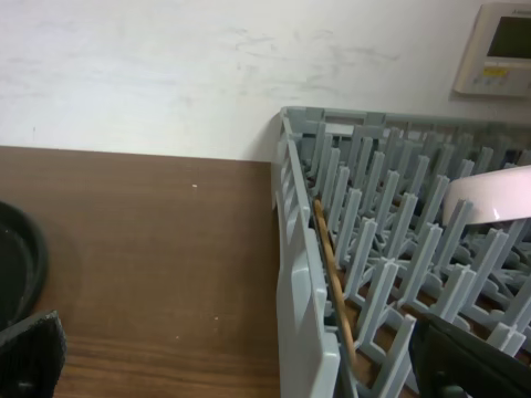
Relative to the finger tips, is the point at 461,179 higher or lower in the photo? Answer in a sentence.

The point at 461,179 is higher in the photo.

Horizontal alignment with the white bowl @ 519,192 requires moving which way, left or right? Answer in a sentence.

Horizontally, the white bowl @ 519,192 is offset from the gripper to the right.

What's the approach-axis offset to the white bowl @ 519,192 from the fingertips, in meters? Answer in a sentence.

The fingertips would draw level with the white bowl @ 519,192 after a forward move of 0.234 m.

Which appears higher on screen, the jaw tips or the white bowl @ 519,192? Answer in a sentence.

In the image, the white bowl @ 519,192 appears higher than the jaw tips.

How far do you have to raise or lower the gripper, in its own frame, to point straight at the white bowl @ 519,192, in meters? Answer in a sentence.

The TCP, moving up or down in gripper coordinates to center on the white bowl @ 519,192, needs to go 0.062 m down.

